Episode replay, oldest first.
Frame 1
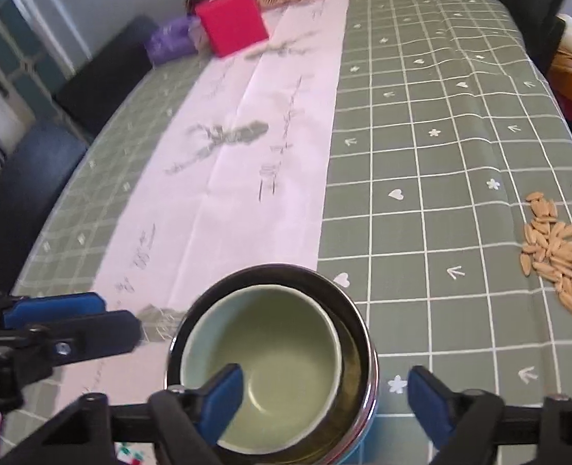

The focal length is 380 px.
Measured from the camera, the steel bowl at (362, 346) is 194 mm away.
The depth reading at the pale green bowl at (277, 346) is 249 mm.
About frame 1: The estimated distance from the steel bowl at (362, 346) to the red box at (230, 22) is 747 mm.
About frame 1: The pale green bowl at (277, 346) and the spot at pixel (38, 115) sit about 2129 mm from each other.
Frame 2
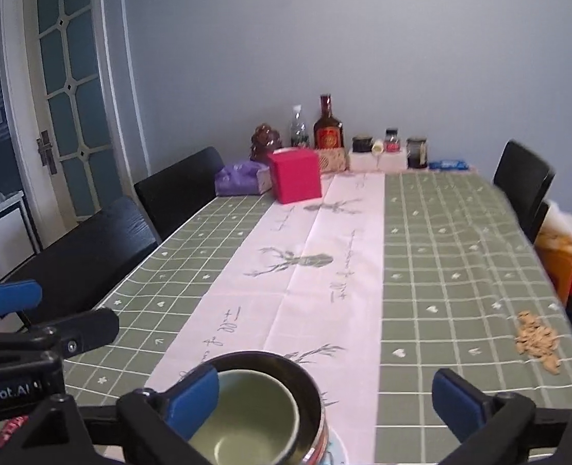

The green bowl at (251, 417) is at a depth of 285 mm.
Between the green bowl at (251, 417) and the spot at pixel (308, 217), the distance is 672 mm.
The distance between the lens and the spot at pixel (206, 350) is 518 mm.
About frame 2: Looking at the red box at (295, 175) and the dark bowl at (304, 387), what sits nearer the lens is the dark bowl.
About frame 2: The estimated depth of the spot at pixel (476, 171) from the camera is 1222 mm.
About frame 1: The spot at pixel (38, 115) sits 1720 mm from the camera.
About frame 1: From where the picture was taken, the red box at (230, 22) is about 721 mm away.
